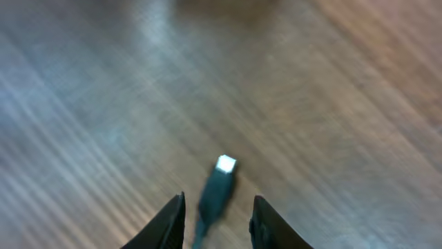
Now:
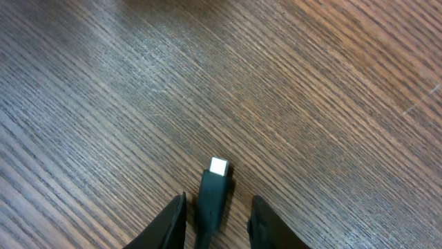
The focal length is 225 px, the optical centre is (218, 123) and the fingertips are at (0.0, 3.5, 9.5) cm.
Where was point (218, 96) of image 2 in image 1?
[256, 102]
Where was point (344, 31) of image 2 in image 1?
[383, 48]
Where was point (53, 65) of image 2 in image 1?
[106, 61]
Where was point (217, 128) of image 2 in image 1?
[252, 130]
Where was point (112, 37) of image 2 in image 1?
[161, 40]
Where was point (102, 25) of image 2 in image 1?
[153, 28]
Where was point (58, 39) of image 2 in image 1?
[112, 38]
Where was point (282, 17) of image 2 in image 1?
[325, 31]
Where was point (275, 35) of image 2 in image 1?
[315, 48]
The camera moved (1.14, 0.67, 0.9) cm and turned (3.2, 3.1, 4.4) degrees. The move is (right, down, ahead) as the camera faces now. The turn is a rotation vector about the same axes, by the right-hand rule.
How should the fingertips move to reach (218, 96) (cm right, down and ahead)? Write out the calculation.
In image 1: (256, 102)
Lens distortion: small
Corrected for the turn = (256, 102) rotated by (-3.2, -3.1, -4.4) degrees = (242, 112)
Parallax in x = 242 - 218 = 24 px
Pixels from centre = 242 - 218 = 24 px
Depth = (focal length · move right - pixels from centre · move ahead) / parallax = (225 · 1.14 - 24 · 0.9) / 24 = (256.5 - 21.6) / 24 = 234.9 / 24 = 9.8 cm
Right of the camera = (x - centre x) · depth / focal length = (218 - 218) · 9.8 / 225 = 0.0 cm
Down from the camera = (y - centre y) · depth / focal length = (96 - 123) · 9.8 / 225 = -1.2 cm
From the fingertips = (right, down, depth) - fingertips = (0.0, -1.2, 9.8) - (0.0, 3.5, 9.5) = (0.0, -4.7, 0.3) cm
Is that point where the fingertips would close? no
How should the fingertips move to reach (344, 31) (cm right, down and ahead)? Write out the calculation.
In image 1: (383, 48)
Lens distortion: small
Corrected for the turn = (383, 48) rotated by (-3.2, -3.1, -4.4) degrees = (357, 53)
Parallax in y = 53 - 31 = 22 px
Pixels from centre = 53 - 123 = -70 px
Depth = (focal length · move down - pixels from centre · move ahead) / parallax = (225 · 0.67 - (-70) · 0.9) / 22 = (150.75 - (-63)) / 22 = 213.75 / 22 = 9.7 cm
Right of the camera = (x - centre x) · depth / focal length = (344 - 218) · 9.7 / 225 = 5.4 cm
Down from the camera = (y - centre y) · depth / focal length = (31 - 123) · 9.7 / 225 = -4.0 cm
From the fingertips = (right, down, depth) - fingertips = (5.4, -4.0, 9.7) - (0.0, 3.5, 9.5) = (5.4, -7.5, 0.2) cm
Is that point where the fingertips would close? no
